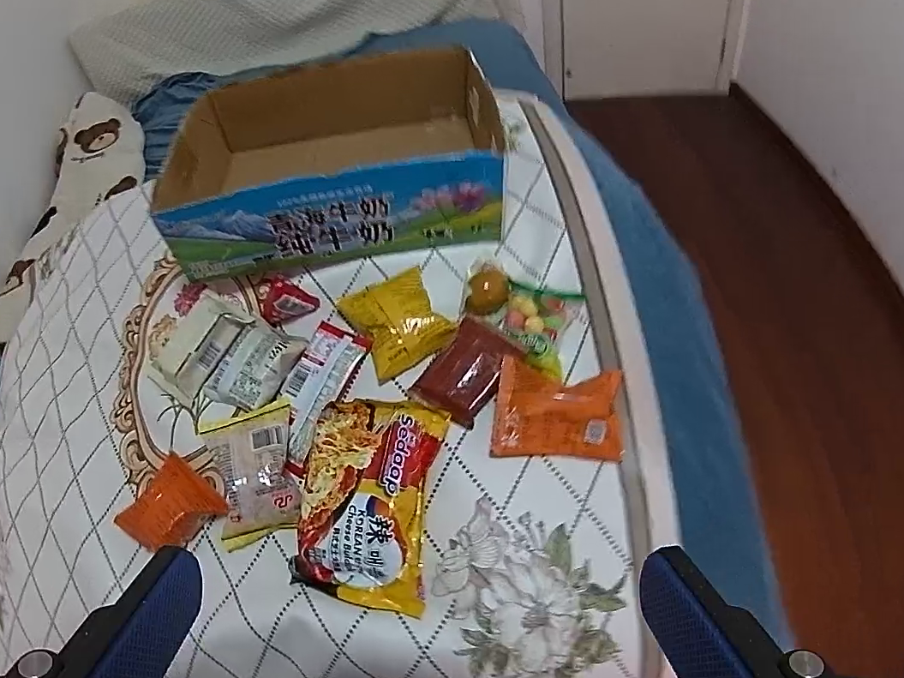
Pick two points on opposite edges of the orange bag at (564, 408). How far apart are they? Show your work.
True size ≈ 9.8 cm
Edges: (497, 406), (614, 410)
Size in pixels = √((614 − 497)² + (410 − 406)²) = 117 px
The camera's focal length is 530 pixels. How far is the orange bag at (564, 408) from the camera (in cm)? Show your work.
Distance from the camera = focal length × true size / size in pixels = 530 × 9.8 / 117 = 44.4 cm
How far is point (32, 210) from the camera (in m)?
1.160
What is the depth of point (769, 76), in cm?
151.5
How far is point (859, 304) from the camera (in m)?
1.242
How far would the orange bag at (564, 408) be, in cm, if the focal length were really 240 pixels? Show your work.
Distance from the camera = focal length × true size / size in pixels = 240 × 9.8 / 117 = 20.1 cm
